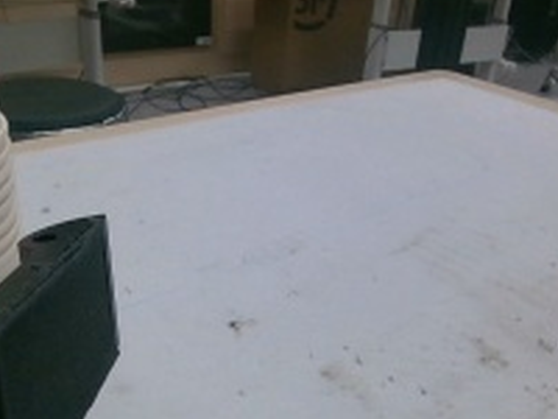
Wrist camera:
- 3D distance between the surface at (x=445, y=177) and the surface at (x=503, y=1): 2.65 meters
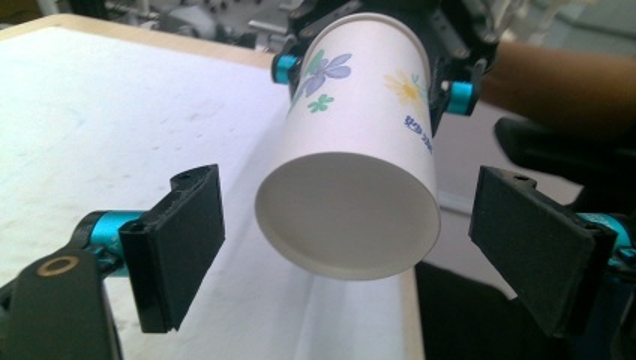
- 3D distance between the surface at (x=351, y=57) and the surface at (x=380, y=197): 0.06 meters
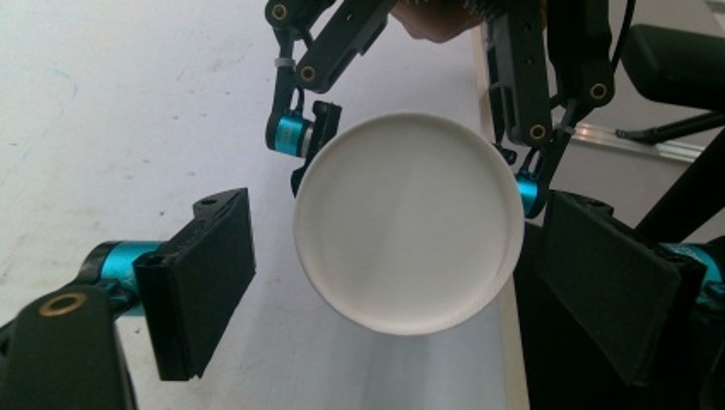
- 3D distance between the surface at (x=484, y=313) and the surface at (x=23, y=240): 0.26 meters
